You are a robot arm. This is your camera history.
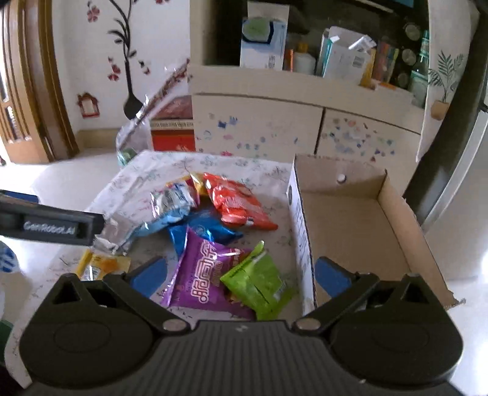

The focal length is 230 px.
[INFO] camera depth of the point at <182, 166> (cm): 46.6
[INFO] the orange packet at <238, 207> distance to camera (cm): 30.7
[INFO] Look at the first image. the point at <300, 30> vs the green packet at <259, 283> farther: point at <300, 30>
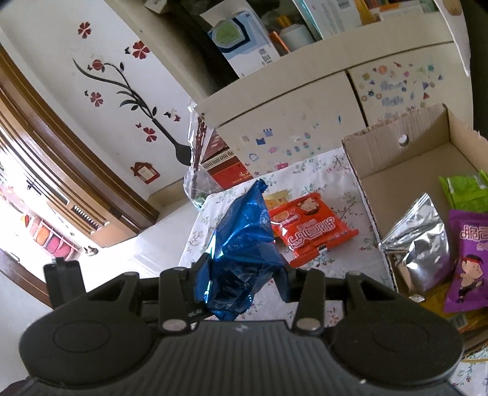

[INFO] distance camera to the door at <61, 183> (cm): 115.5
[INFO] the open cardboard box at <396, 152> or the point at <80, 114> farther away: point at <80, 114>
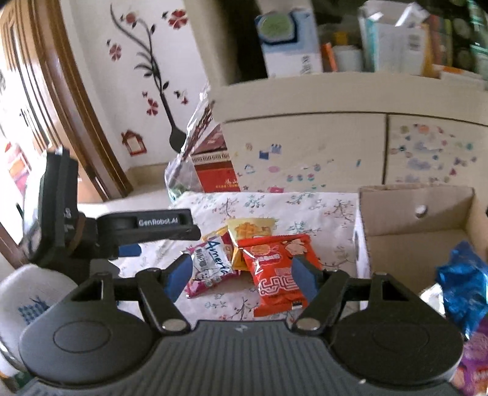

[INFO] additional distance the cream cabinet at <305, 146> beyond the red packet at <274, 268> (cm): 10.0
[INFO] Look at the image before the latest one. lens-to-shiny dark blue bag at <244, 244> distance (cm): 12.5
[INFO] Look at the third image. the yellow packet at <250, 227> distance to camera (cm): 30.3
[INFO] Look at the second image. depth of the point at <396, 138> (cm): 25.5
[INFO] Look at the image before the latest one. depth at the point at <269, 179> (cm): 44.8
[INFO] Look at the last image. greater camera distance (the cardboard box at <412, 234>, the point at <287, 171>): point at <287, 171>
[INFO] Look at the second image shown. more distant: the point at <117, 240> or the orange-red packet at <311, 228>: point at <117, 240>
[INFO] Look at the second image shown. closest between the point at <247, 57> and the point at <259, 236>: point at <259, 236>
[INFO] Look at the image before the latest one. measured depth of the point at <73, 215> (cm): 141.0
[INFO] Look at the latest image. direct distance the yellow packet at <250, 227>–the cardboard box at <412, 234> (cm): 22.6
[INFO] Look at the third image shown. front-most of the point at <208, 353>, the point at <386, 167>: point at <208, 353>
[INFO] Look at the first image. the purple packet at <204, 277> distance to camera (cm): 23.4
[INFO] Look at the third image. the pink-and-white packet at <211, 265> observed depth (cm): 29.0
